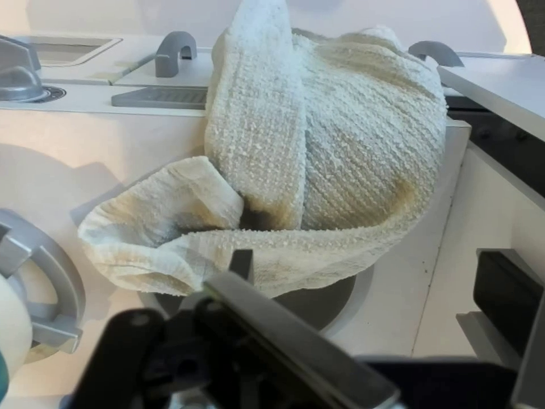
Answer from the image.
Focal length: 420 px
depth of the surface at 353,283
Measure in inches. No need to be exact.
11 in.
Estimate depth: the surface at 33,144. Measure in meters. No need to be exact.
0.24 m.
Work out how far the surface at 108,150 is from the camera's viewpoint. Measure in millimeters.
246 mm.
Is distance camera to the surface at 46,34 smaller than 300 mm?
No.
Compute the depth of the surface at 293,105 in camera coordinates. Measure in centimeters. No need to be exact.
23 cm.
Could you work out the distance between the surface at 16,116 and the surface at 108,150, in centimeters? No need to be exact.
5 cm.
